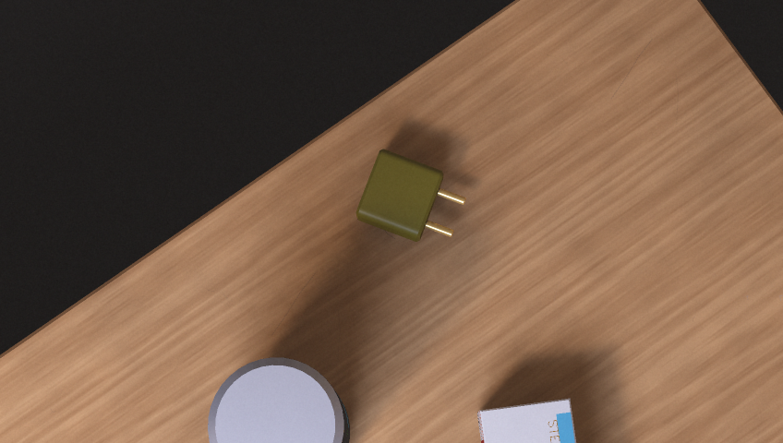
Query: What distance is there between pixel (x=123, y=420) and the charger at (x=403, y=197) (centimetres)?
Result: 19.5 cm
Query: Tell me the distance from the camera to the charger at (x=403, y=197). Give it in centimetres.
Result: 105.4 cm
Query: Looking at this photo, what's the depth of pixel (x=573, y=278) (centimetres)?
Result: 107.3 cm
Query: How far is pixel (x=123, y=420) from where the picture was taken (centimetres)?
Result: 106.4 cm
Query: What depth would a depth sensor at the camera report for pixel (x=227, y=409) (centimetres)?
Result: 94.3 cm
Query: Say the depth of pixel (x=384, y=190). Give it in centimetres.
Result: 105.4 cm
